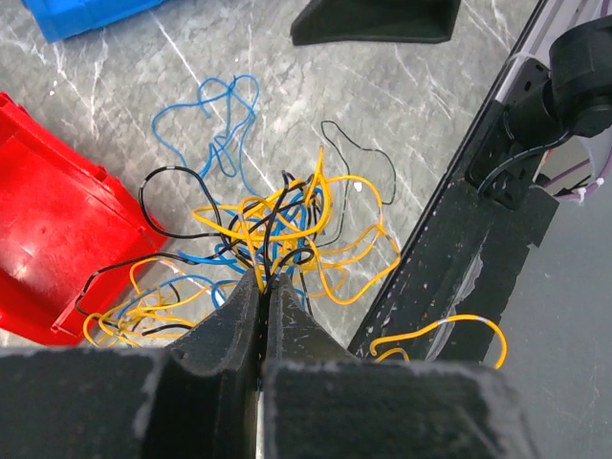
Query: Checking: how far is the point at (432, 267) from my camera right now, in centimeters?
Result: 42.6cm
Query: What depth would a depth sensor at the camera report for the point at (562, 295), in centimeters?
Result: 45.5cm
Query: Tell me the distance between the camera and the point at (358, 218). Answer in centimeters.
Result: 42.0cm
Query: Estimate the camera's range to the point at (358, 240). Answer in centimeters.
Result: 41.4cm
Query: How far off is the point at (420, 232) from whoever took this picture, in centimeters?
Result: 43.6cm
